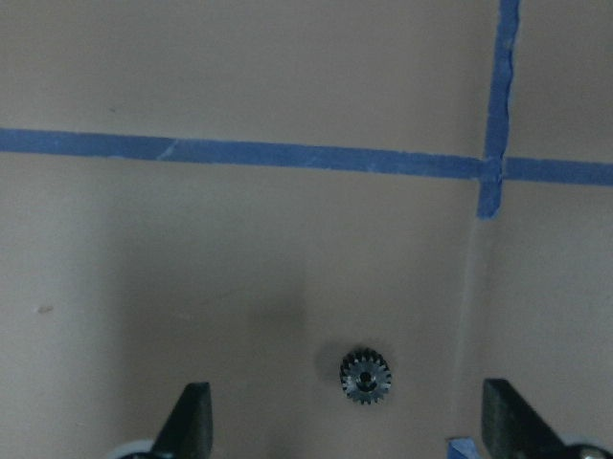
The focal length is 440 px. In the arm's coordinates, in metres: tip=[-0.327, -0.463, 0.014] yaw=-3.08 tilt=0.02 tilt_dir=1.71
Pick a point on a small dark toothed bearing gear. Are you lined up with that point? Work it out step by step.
Small dark toothed bearing gear: pixel (365, 370)
Spot straight below the gripper: (339, 365)
Offset right in the image ~ 0.010 m
Offset up in the image ~ -0.002 m
Image right, in the arm's axes = (cos(yaw), sin(yaw)) = (cos(-3.08), sin(-3.08)) = (-0.998, -0.062)
Image up, in the arm's axes = (-sin(yaw), cos(yaw)) = (0.062, -0.998)
Move = offset right * image right + offset up * image up = 0.010 * (-0.998, -0.062) + (-0.002) * (0.062, -0.998) = (-0.010, 0.001) m
Goal = tip + move = (-0.327, -0.463) + (-0.010, 0.001) = (-0.337, -0.462) m
Distance to move = sqrt((-0.010)**2 + 0.001**2) = 0.010 m
Lined up (within 0.02 m)? 0.010 < 0.02, so yes
